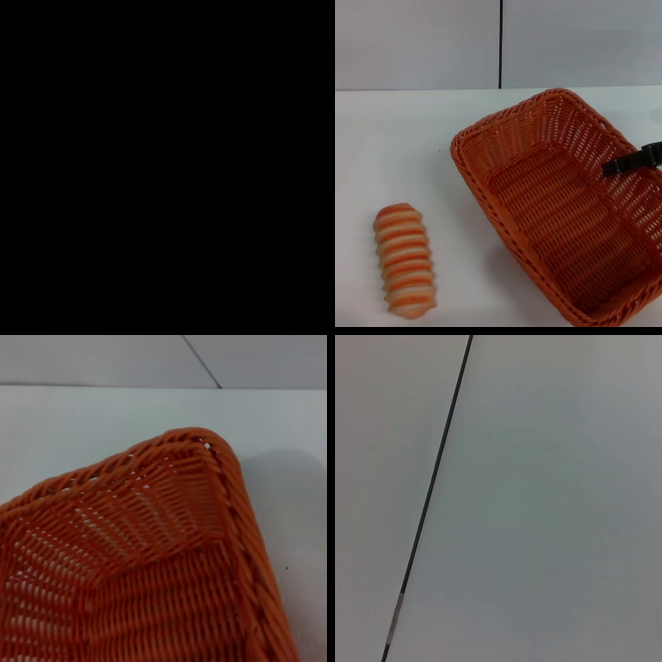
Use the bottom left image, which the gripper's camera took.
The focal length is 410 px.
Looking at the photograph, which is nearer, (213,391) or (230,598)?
(230,598)

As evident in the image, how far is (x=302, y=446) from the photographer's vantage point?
308 mm

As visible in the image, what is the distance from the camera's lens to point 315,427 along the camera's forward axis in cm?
30.9

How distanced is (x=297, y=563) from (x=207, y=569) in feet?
0.21

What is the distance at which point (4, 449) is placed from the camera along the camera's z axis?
0.51m

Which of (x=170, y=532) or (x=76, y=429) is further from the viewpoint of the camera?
(x=76, y=429)

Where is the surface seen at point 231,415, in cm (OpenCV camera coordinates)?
(5.8, -7.2, 35.3)

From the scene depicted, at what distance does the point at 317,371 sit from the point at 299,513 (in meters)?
0.11

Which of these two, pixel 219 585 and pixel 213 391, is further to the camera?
pixel 213 391

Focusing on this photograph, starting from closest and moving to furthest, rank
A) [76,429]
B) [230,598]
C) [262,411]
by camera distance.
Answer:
1. [230,598]
2. [262,411]
3. [76,429]

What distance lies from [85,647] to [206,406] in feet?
0.74

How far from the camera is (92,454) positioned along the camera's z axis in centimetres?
41.8

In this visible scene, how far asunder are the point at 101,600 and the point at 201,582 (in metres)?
0.09

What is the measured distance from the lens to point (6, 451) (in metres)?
0.51

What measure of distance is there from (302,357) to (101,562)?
8.63 inches

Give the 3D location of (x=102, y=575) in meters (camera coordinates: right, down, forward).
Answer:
(-0.050, 0.064, 0.344)

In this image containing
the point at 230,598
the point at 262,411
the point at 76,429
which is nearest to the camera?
the point at 230,598

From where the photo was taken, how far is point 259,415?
33.9 centimetres

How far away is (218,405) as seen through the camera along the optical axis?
0.37m

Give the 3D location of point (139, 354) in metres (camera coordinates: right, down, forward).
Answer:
(-0.022, -0.129, 0.373)

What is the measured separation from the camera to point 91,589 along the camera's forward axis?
0.34 meters

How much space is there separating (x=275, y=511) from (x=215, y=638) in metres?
0.10

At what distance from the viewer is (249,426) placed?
0.34 metres
